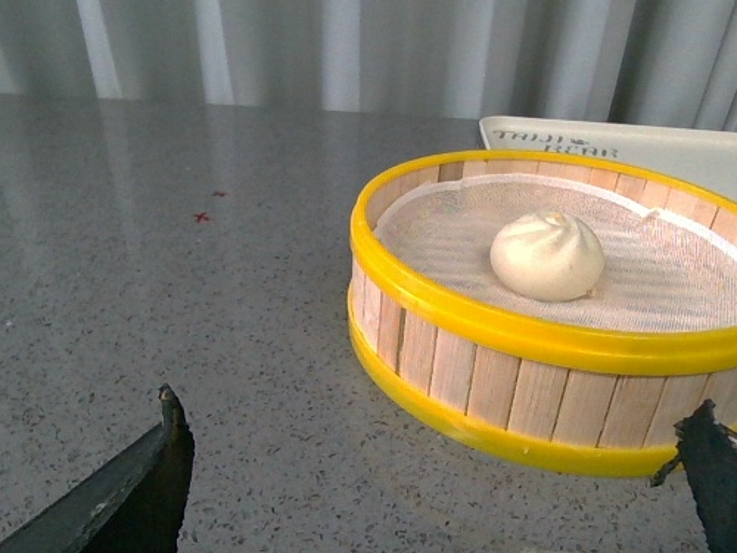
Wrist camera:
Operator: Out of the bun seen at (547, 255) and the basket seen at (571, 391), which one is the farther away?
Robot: The bun.
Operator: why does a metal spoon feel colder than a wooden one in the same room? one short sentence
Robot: metal conducts heat away from your hand faster than wood does.
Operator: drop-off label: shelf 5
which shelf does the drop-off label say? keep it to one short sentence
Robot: the label says shelf 5.
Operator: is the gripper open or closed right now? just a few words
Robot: it's open
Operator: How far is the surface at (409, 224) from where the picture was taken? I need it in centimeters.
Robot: 35.2 centimeters.
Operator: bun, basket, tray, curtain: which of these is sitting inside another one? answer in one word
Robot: bun
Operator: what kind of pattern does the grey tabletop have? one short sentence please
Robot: it's covered in small dark speckles.
